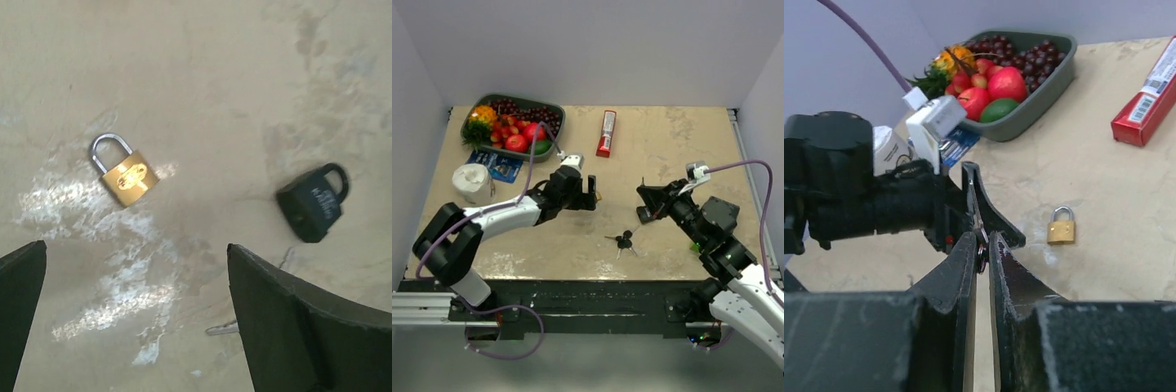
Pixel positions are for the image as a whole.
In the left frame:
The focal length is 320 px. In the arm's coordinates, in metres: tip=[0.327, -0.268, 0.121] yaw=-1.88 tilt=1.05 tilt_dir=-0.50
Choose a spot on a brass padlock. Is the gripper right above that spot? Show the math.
Brass padlock: pixel (125, 175)
Spot straight below the gripper: (97, 252)
Offset right in the picture ≈ 0.017 m
Offset up in the picture ≈ 0.059 m
Picture right, in the arm's axes = (cos(yaw), sin(yaw)) = (cos(-1.88), sin(-1.88)) = (-0.304, -0.953)
Picture up, in the arm's axes = (-sin(yaw), cos(yaw)) = (0.953, -0.304)
Move = offset right × picture right + offset up × picture up = 0.017 × (-0.304, -0.953) + 0.059 × (0.953, -0.304) = (0.051, -0.034) m
Target = tip + move = (0.327, -0.268) + (0.051, -0.034) = (0.378, -0.302) m
Distance to move = √(0.051² + (-0.034)²) = 0.061 m
Lined up (within 0.02 m)? 0.061 ≥ 0.02, so no
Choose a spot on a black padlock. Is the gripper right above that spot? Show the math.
Black padlock: pixel (313, 208)
Spot straight below the gripper: (97, 252)
Offset right in the picture ≈ 0.189 m
Offset up in the picture ≈ 0.039 m
Picture right, in the arm's axes = (cos(yaw), sin(yaw)) = (cos(-1.88), sin(-1.88)) = (-0.304, -0.953)
Picture up, in the arm's axes = (-sin(yaw), cos(yaw)) = (0.953, -0.304)
Move = offset right × picture right + offset up × picture up = 0.189 × (-0.304, -0.953) + 0.039 × (0.953, -0.304) = (-0.020, -0.192) m
Target = tip + move = (0.327, -0.268) + (-0.020, -0.192) = (0.307, -0.460) m
Distance to move = √((-0.020)² + (-0.192)²) = 0.193 m
Lined up (within 0.02 m)? 0.193 ≥ 0.02, so no
